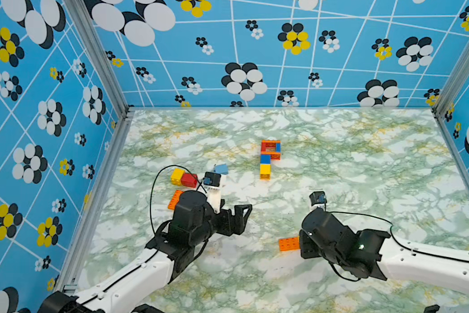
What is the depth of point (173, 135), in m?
1.15
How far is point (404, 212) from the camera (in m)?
0.96
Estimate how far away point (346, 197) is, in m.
0.99
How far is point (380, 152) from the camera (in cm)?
110.3
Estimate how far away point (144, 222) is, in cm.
94.4
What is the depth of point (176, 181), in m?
1.01
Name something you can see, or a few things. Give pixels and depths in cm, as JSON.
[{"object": "orange lego plate", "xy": [271, 147], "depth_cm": 110.4}]
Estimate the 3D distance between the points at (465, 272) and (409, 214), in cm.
50.2
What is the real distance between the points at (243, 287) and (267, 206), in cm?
23.4
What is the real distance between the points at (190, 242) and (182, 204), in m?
0.08
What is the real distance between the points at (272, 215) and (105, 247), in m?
0.47
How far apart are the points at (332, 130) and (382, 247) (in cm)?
62.6
